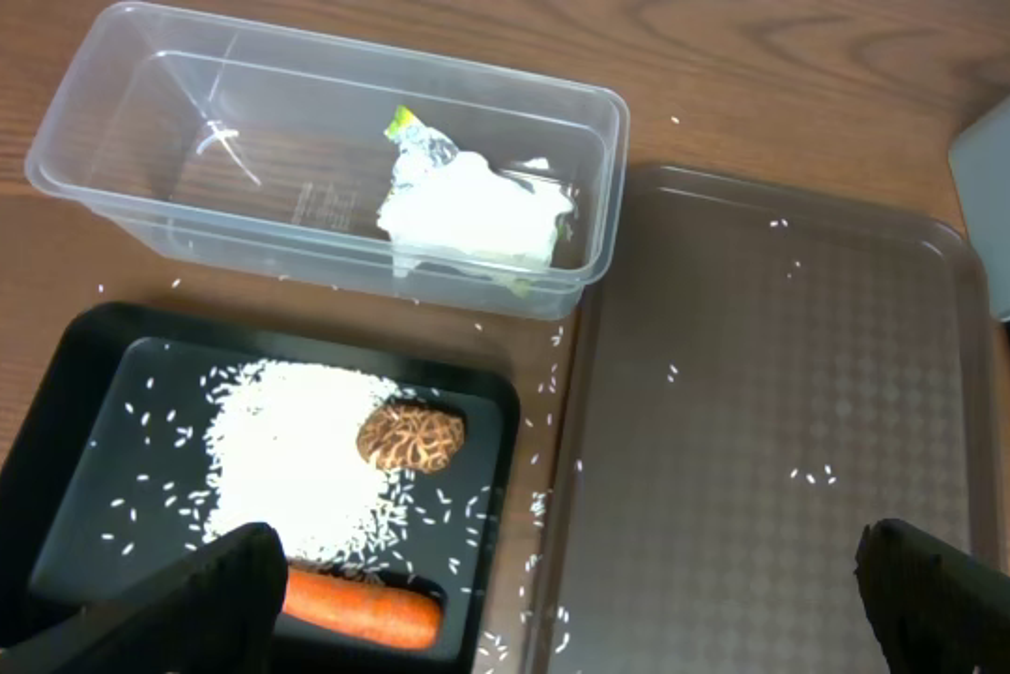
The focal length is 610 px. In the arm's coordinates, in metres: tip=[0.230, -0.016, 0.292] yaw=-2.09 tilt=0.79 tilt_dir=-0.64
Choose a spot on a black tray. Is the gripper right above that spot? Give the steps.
Black tray: at (49, 570)
Where the gripper would land: (514, 548)
Error right in the image ≈ -0.263 m
Error up in the image ≈ -0.015 m
Image right, in the arm's axes = (cos(yaw), sin(yaw)) = (cos(-2.09), sin(-2.09)) = (-0.496, -0.868)
Image up, in the arm's axes = (-sin(yaw), cos(yaw)) = (0.868, -0.496)
Move = error right × image right + error up × image up = -0.263 × (-0.496, -0.868) + (-0.015) × (0.868, -0.496) = (0.117, 0.236) m
Target = tip + move = (0.230, -0.016) + (0.117, 0.236) = (0.347, 0.220) m
Distance to move = √(0.117² + 0.236²) = 0.263 m
Lined up (within 0.02 m)? 0.263 ≥ 0.02, so no
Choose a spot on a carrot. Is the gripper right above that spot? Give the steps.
Carrot: at (389, 616)
Where the gripper would land: (514, 548)
Error right in the image ≈ -0.068 m
Error up in the image ≈ -0.036 m
Image right, in the arm's axes = (cos(yaw), sin(yaw)) = (cos(-2.09), sin(-2.09)) = (-0.496, -0.868)
Image up, in the arm's axes = (-sin(yaw), cos(yaw)) = (0.868, -0.496)
Move = error right × image right + error up × image up = -0.068 × (-0.496, -0.868) + (-0.036) × (0.868, -0.496) = (0.002, 0.077) m
Target = tip + move = (0.230, -0.016) + (0.002, 0.077) = (0.232, 0.061) m
Distance to move = √(0.002² + 0.077²) = 0.077 m
Lined up (within 0.02 m)? 0.077 ≥ 0.02, so no
